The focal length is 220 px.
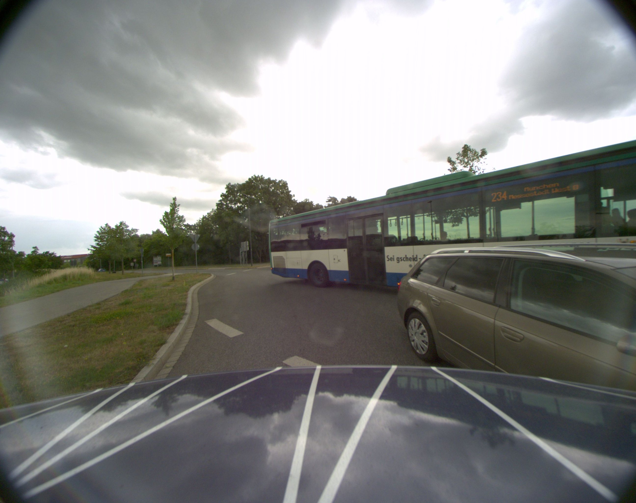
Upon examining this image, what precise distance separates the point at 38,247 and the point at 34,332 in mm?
42295

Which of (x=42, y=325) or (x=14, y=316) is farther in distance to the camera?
(x=14, y=316)

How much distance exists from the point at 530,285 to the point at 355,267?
5477mm

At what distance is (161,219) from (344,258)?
1212 centimetres

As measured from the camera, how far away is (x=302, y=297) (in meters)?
7.66

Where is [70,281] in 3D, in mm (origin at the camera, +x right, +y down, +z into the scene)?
(-18867, 2099, 16913)

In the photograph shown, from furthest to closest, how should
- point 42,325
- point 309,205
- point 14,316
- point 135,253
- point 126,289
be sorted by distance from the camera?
point 309,205
point 135,253
point 126,289
point 14,316
point 42,325

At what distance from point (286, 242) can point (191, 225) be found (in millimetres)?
63337

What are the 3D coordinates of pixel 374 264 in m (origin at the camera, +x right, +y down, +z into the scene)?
(1.65, 0.30, 6.64)

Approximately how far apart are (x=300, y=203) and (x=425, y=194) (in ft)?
146

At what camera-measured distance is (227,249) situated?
44684mm

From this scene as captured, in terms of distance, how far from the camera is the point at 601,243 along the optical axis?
3660 millimetres

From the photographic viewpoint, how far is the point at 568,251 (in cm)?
391

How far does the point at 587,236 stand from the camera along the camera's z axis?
3751 millimetres

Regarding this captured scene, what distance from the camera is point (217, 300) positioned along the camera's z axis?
8197 millimetres

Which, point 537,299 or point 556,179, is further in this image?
point 556,179

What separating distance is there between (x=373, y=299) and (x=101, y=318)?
7.52 metres

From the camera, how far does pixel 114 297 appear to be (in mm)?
9452

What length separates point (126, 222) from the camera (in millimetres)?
25659

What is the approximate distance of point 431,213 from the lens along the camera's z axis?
756 cm

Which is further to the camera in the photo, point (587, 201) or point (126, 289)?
point (126, 289)

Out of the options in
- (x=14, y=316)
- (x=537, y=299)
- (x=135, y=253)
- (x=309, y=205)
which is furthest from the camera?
(x=309, y=205)

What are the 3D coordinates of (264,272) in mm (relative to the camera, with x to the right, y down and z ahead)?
(-4481, 1484, 18184)
